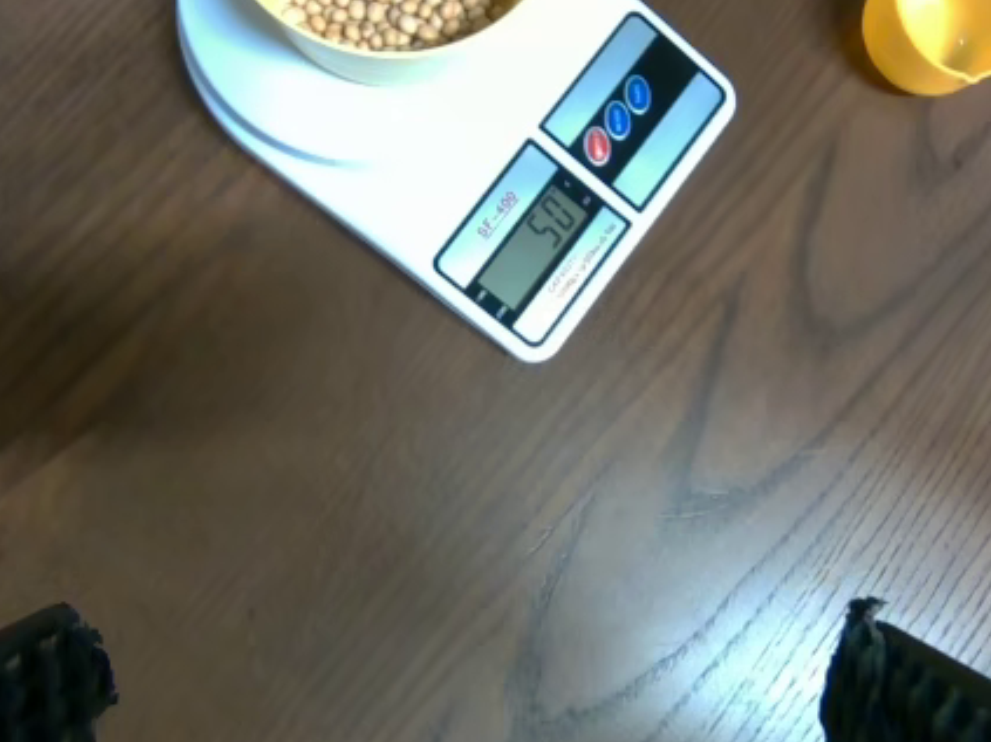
**How far do I need to slide sideways to line up with the bowl at pixel (368, 66)?**
36 mm left

**Need the vertical delta between the gripper's pointing axis and the scale at pixel (500, 169) in tool coordinates.**
18 mm up

**Give the two-axis move, ignoring depth, that centers the gripper on the yellow scoop at pixel (947, 19).**
212 mm right / 74 mm up

**Is the scale at pixel (500, 169) leftwards compared to the claw? (Y/N)**
N

**After a 400 mm push forward along its pointing axis, is the end effector still shy of the yellow scoop at pixel (947, 19)? (Y/N)**
N

**By how much should the gripper move forward to bring its tips level with the scale at pixel (500, 169)?**
about 245 mm

**How far above or below the gripper's pointing line does the bowl at pixel (368, 66) sit in the in-hand camera?**
58 mm up

